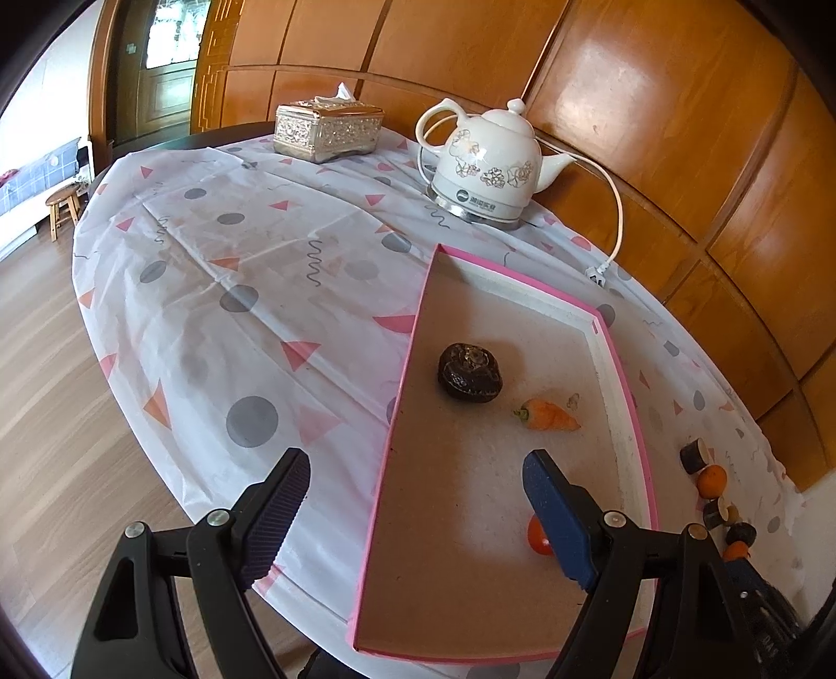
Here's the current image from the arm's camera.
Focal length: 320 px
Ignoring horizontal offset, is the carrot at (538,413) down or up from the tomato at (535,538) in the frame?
Up.

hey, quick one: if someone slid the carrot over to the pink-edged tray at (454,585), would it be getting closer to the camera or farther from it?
Closer.

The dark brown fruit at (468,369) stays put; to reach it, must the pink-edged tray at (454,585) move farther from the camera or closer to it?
Farther.

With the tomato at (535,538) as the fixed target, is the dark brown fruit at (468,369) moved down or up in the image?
Down.

